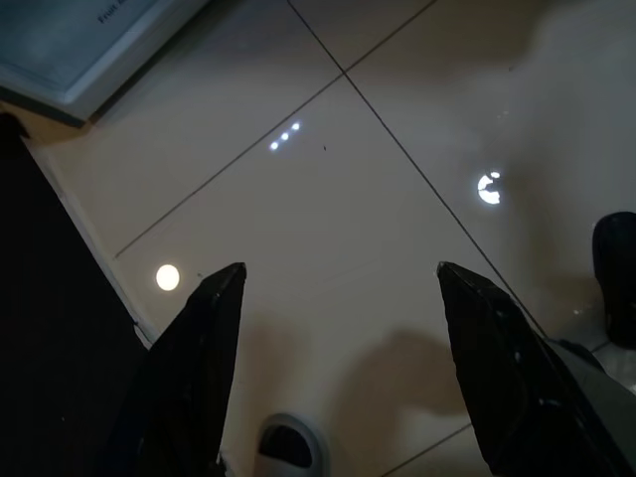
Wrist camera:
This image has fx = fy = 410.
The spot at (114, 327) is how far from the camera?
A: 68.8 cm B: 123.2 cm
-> A
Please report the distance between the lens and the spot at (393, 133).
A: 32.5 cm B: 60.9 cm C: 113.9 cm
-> B
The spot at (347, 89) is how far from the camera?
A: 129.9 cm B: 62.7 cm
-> B
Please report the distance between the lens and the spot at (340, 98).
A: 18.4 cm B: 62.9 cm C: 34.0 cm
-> B
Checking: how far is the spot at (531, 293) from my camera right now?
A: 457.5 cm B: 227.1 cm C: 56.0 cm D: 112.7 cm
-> C
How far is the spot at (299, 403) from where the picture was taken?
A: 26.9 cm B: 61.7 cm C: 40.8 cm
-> B
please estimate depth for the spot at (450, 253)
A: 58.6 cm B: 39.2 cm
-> A
